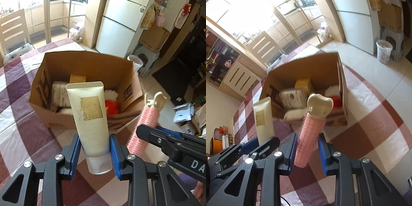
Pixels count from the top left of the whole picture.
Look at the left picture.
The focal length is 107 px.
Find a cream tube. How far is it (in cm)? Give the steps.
Location: (91, 121)
Opposite edges: (77, 129), (107, 126)
Apparent size = sqrt((107 - 77)**2 + (129 - 126)**2) = 30 px
Actual size ~ 3.3 cm
Depth = focal length * actual size / apparent size = 107 * 3.3 / 30 = 11.8 cm
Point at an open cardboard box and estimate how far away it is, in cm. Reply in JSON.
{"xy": [84, 63], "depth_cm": 25.4}
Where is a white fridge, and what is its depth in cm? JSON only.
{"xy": [120, 23], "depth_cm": 98.7}
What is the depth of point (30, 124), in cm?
29.2
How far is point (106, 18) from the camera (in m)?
1.07
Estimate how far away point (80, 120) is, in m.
0.11
